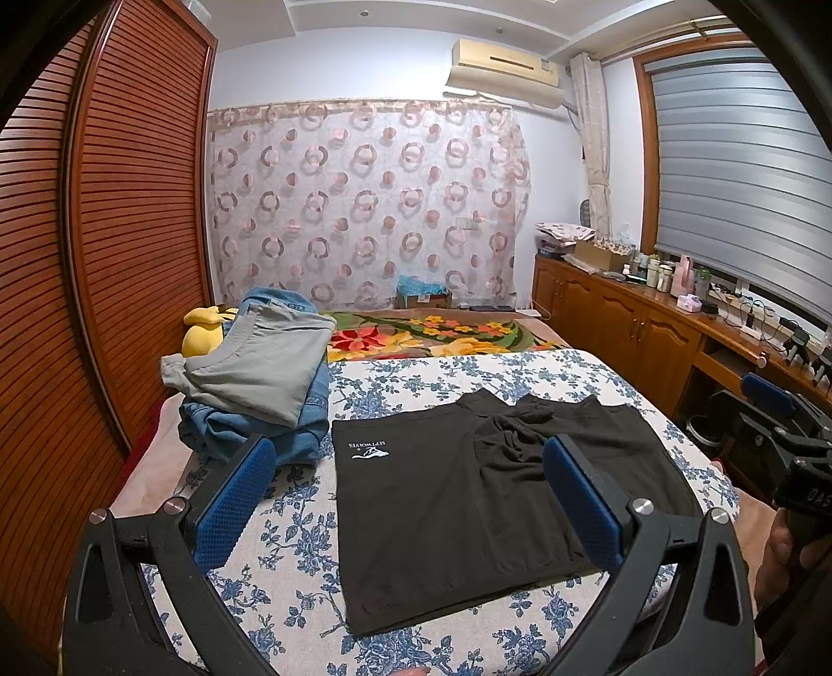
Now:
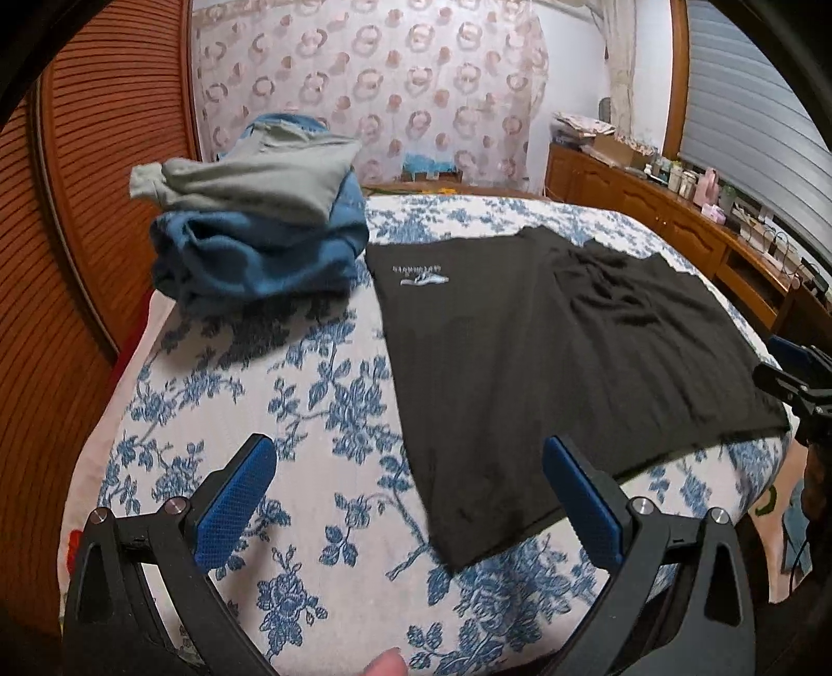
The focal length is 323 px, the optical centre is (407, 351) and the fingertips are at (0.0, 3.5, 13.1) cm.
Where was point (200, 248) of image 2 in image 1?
[215, 436]
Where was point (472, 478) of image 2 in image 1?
[372, 590]
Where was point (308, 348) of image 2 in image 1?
[287, 502]
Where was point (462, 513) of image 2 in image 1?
[364, 609]
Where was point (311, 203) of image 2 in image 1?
[284, 414]
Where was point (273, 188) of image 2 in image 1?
[260, 401]
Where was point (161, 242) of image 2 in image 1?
[186, 418]
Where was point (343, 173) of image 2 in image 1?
[309, 381]
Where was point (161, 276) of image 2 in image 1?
[184, 434]
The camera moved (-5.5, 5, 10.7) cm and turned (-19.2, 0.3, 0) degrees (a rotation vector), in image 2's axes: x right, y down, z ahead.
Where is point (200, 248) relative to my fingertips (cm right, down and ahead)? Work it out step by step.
In image 1: (215, 436)
Lens distortion: too large to triangulate
Depth ≈ 15.1 cm
Right of the camera ≈ -11.9 cm
Down from the camera ≈ -5.9 cm
From the fingertips = (right, down, depth) − fingertips = (-11.9, -5.9, 15.1) − (0.0, 3.5, 13.1) = (-11.9, -9.4, 2.0) cm
Is that point where the fingertips would close? no
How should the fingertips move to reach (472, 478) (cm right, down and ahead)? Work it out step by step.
In image 1: (372, 590)
Lens distortion: too large to triangulate
Depth ≈ 13.8 cm
Right of the camera ≈ 3.0 cm
Down from the camera ≈ 5.8 cm
From the fingertips = (right, down, depth) − fingertips = (3.0, 5.8, 13.8) − (0.0, 3.5, 13.1) = (3.0, 2.3, 0.7) cm
Is that point where the fingertips would close? no
